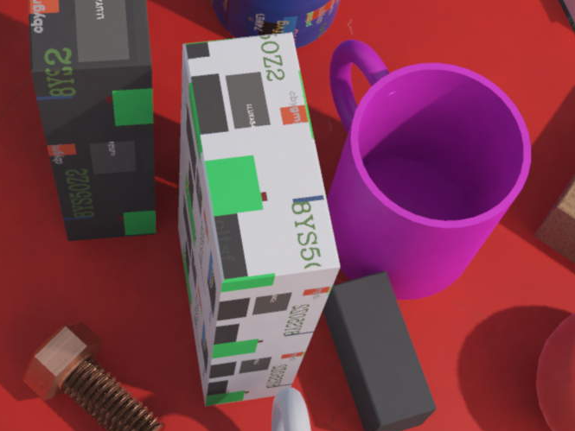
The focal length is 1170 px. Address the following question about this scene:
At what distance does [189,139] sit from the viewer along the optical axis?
41.4 centimetres

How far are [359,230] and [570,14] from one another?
20.0 cm

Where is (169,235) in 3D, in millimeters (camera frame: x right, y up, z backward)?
(-56, -9, -548)

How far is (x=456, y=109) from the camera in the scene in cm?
51.5

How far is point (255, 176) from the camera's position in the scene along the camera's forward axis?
1.230 ft

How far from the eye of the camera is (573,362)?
1.593ft

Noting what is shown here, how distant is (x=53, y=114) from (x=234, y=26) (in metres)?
0.175

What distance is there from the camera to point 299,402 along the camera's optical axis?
0.445 metres

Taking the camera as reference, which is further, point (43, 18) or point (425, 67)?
point (425, 67)

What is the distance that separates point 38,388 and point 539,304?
23.4 centimetres

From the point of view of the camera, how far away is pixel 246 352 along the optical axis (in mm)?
445

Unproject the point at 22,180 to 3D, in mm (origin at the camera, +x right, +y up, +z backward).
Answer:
(-126, 17, -552)

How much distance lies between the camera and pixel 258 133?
1.250ft

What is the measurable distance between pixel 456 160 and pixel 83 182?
178 mm

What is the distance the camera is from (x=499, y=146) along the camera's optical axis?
0.507 metres

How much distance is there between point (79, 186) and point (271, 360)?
0.358 ft

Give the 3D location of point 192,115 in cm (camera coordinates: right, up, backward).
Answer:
(-3.2, 3.4, -39.0)

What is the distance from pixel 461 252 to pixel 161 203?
0.483 feet

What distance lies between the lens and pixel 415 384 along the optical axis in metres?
0.497
